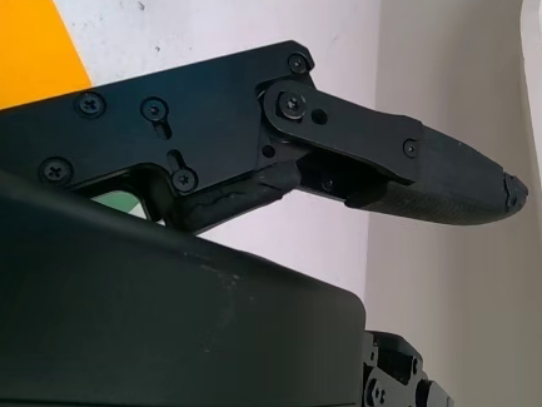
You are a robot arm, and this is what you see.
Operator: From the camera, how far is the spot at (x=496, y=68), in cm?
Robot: 93.7 cm.
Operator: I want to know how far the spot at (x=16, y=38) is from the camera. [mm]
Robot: 171 mm.
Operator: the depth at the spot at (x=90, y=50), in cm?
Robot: 26.3 cm.
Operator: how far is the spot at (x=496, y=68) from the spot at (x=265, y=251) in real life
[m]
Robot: 0.746 m.
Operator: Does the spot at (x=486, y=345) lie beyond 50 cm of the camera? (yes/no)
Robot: Yes.
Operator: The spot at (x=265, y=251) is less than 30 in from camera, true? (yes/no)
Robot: Yes.
